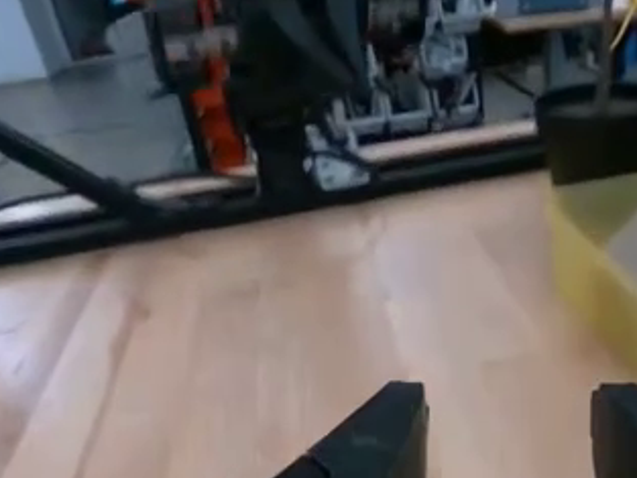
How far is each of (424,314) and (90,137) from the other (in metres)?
3.746

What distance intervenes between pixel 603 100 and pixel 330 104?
0.270 meters

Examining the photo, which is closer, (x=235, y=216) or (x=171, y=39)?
(x=171, y=39)

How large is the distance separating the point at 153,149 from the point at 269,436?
3.202 metres

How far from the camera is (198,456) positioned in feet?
1.239

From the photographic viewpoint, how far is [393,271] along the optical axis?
0.537 metres

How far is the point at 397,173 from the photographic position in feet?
2.258

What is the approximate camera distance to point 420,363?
0.415 meters

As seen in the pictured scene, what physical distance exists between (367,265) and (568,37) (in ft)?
7.304

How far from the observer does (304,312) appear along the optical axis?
19.77 inches

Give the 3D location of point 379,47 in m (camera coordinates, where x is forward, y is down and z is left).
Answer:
(0.463, -0.131, -0.044)

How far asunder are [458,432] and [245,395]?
0.142m

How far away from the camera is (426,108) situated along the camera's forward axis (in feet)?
8.015

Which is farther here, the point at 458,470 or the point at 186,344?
the point at 186,344

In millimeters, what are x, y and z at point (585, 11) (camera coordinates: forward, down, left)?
(2183, -785, -910)

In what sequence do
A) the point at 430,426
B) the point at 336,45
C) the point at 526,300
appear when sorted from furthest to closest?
the point at 526,300, the point at 336,45, the point at 430,426

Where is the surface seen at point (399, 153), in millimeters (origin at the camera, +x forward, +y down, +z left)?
(752, -96, -94)

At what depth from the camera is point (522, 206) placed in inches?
23.80

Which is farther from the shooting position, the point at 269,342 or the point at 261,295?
the point at 261,295

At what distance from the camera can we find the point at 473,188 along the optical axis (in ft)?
2.194

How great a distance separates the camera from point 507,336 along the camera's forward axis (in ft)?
1.379

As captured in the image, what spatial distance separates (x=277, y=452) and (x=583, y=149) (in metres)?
0.333

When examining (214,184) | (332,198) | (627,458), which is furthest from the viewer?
(214,184)
